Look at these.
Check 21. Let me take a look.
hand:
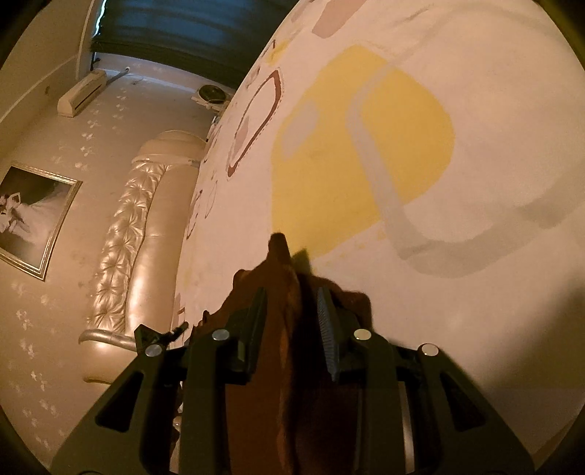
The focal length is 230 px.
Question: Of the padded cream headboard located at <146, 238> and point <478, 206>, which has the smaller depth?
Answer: Point <478, 206>

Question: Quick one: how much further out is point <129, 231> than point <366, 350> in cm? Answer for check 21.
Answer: Approx. 101.3 centimeters

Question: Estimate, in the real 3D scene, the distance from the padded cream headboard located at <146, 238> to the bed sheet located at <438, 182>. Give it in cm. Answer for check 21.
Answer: Approx. 135.5 centimeters

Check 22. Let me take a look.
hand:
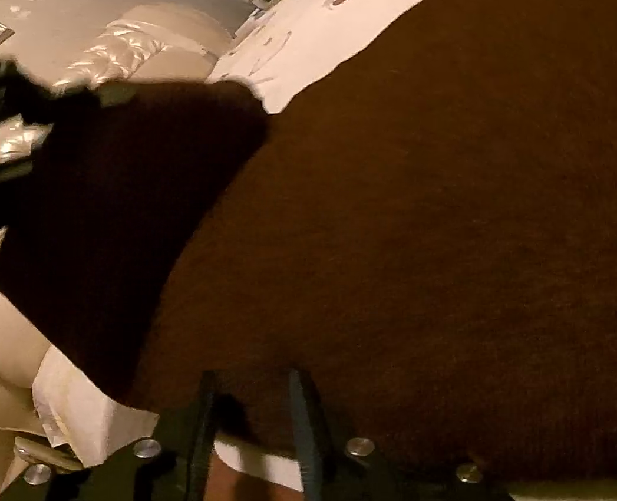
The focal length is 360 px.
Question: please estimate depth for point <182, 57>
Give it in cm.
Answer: Approx. 132.1 centimeters

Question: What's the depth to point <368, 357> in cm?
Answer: Approx. 9.6 centimeters

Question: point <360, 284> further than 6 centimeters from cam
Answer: Yep

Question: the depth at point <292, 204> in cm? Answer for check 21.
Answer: Approx. 18.9 centimeters

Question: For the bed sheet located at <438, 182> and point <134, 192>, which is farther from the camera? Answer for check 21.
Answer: Point <134, 192>

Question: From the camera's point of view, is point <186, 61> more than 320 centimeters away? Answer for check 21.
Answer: Nope

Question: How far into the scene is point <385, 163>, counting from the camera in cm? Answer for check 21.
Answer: Approx. 10.9 centimeters

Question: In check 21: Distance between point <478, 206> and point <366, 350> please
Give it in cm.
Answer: Approx. 6.7 centimeters

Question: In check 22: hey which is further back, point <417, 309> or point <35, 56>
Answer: Point <35, 56>

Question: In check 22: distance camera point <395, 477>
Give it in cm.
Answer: Approx. 6.2 centimeters

